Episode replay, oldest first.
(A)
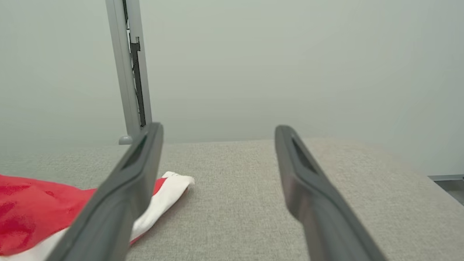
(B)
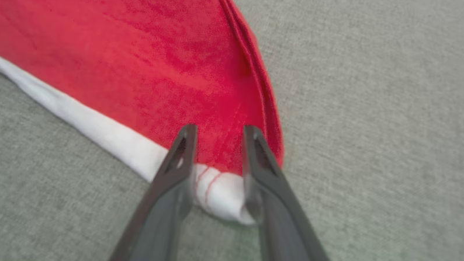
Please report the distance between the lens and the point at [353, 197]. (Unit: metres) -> Around 0.108 meters
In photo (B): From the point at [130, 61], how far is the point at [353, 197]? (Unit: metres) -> Around 0.098 meters
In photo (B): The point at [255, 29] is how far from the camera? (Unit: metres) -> Around 0.147 meters
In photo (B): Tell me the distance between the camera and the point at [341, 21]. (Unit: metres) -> Around 0.165 meters
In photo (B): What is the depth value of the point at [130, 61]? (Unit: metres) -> Around 0.106 meters
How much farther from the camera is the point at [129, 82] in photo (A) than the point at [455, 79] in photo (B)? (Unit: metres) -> 0.556 meters
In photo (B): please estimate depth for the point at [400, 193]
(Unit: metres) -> Around 0.112 meters
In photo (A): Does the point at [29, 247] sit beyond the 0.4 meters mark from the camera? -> No
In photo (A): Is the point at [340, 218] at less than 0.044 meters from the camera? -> No
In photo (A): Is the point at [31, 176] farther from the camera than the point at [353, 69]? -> No
